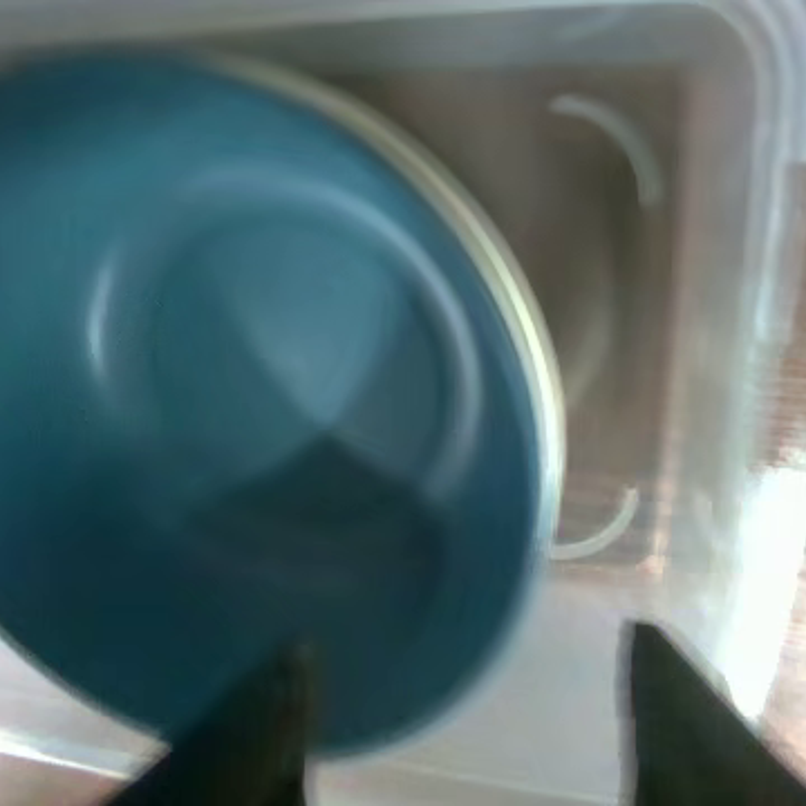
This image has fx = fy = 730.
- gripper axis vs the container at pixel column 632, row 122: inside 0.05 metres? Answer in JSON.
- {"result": false}
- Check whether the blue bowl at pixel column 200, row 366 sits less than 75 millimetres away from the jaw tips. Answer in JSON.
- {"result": false}
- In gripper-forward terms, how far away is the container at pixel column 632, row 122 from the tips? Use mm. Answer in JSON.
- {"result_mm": 138}
